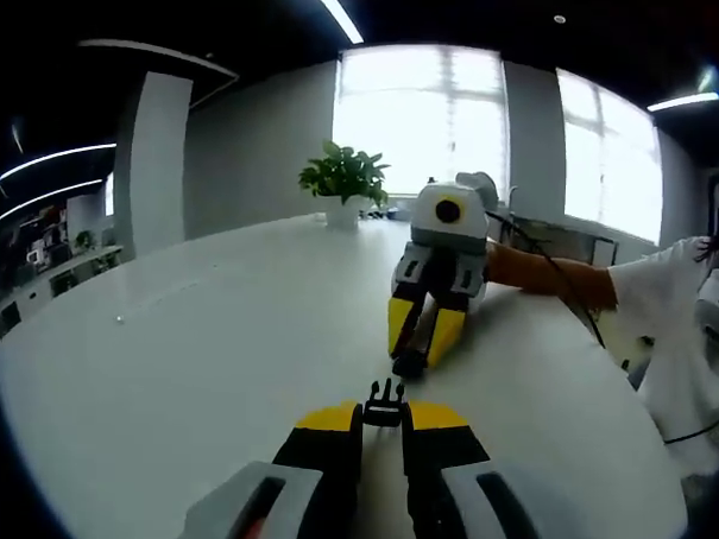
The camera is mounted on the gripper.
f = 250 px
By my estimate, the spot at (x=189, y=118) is 2737 mm from the camera.
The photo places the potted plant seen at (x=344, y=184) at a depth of 960 mm.
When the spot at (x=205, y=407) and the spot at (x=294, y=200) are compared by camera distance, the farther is the spot at (x=294, y=200).
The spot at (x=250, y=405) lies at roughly 137 mm from the camera.
